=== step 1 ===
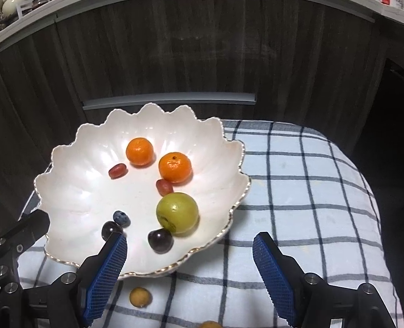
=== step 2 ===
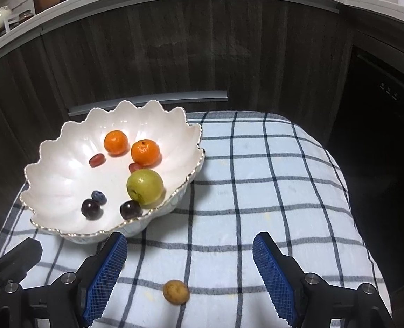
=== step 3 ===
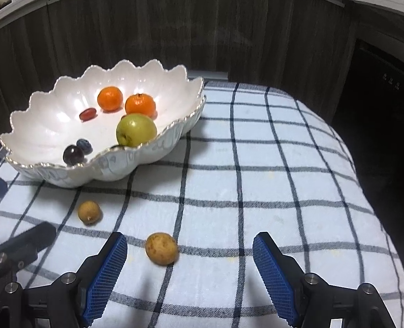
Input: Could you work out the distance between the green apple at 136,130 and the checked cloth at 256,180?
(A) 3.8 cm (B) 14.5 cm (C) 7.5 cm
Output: (B)
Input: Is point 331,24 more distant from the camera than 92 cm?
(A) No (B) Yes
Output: (A)
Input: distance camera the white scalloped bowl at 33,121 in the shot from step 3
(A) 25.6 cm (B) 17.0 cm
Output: (A)
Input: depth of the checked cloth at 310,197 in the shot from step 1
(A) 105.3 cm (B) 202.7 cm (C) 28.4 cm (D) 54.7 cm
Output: (C)
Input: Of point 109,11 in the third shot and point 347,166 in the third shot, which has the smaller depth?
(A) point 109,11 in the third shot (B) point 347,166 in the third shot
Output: (B)
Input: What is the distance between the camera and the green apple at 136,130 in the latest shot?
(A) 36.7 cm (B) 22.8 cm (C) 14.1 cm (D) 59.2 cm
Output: (B)
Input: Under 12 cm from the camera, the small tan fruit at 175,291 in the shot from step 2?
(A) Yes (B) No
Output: (B)
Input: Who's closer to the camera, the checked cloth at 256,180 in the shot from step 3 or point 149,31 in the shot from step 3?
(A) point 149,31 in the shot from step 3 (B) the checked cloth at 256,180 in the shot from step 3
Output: (B)
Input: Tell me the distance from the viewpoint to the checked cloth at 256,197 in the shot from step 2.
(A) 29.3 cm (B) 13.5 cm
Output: (A)
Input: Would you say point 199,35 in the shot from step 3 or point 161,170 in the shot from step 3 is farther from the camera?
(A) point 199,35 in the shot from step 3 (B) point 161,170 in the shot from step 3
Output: (A)
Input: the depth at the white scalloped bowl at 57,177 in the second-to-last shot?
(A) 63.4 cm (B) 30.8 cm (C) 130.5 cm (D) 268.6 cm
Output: (B)
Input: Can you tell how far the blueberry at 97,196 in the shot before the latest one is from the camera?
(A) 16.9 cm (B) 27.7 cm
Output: (B)
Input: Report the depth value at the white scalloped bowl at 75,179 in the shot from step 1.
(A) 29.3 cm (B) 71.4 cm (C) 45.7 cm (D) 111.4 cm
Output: (A)
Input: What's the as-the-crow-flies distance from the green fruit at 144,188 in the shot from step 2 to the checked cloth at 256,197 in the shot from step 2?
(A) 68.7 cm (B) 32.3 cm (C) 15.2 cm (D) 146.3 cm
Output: (C)
